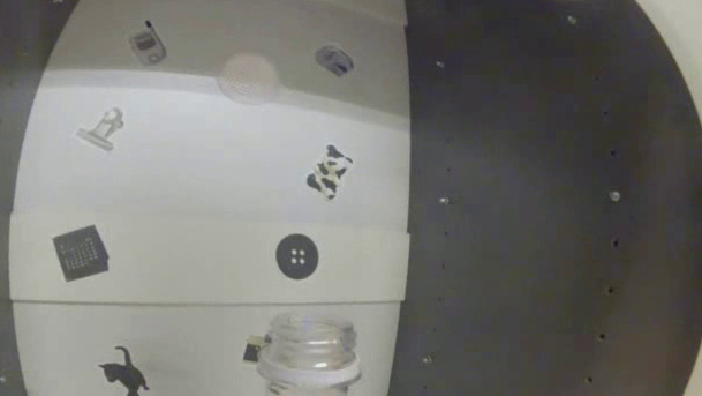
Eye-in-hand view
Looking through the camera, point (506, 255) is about 10.2 in away.
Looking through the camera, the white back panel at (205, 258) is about 10.3 in away.
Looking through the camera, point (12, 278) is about 7.1 in away.
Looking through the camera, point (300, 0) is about 13.9 in away.
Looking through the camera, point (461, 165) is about 12.6 in away.
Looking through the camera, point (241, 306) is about 10.6 in away.
